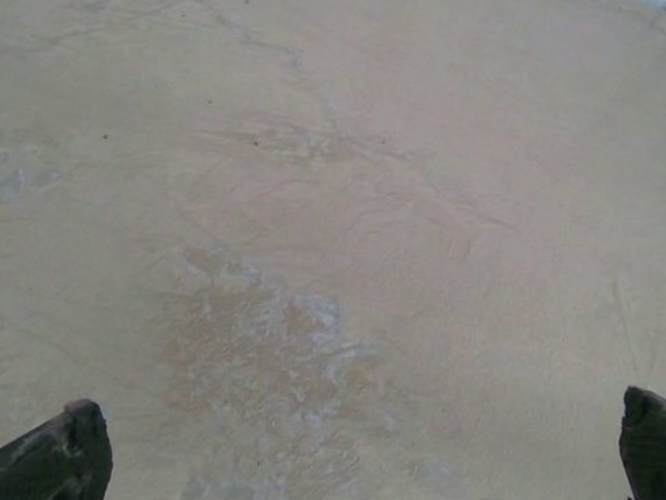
The z-distance from the camera to point x=530, y=314 is 253 mm.
Point x=252, y=451 has a depth from the camera of 200 mm.
In this image, the depth of point x=285, y=247 is roughly 244 mm.
Point x=477, y=454 has a depth from the camera of 215 mm.
The distance of point x=477, y=454 from point x=285, y=247 is about 121 mm.
